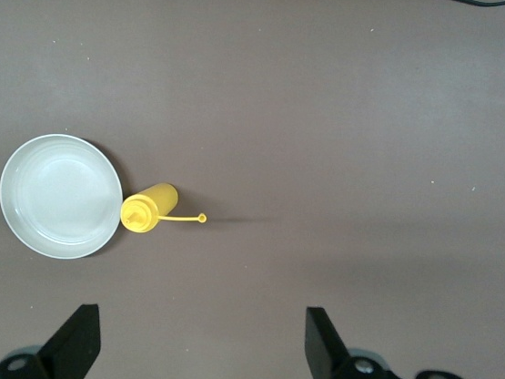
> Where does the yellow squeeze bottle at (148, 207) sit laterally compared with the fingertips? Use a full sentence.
Relative to the jaws, the side-to-side position of the yellow squeeze bottle at (148, 207) is 8.5cm to the left.
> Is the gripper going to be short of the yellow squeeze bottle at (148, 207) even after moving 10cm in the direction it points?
Yes
